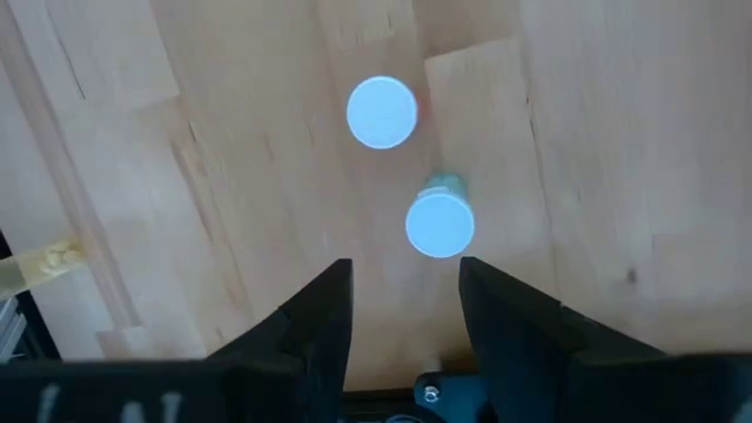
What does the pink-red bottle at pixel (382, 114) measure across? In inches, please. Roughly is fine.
1 in
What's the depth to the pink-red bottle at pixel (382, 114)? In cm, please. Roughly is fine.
14 cm
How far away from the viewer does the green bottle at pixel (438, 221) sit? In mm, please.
144 mm
